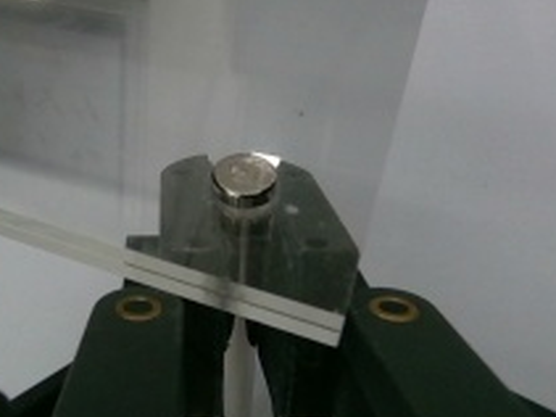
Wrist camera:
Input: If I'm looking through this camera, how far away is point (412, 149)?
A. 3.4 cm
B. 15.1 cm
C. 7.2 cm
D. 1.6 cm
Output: B.
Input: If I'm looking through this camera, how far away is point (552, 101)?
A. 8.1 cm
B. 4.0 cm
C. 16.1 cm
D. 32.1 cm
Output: C.
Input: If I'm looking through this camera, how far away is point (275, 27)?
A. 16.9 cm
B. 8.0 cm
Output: A.
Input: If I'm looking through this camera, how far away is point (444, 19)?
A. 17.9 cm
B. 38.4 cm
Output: A.
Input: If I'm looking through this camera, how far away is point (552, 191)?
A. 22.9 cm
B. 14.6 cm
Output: B.
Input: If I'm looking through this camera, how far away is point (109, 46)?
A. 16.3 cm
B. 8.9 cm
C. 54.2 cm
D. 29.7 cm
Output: A.
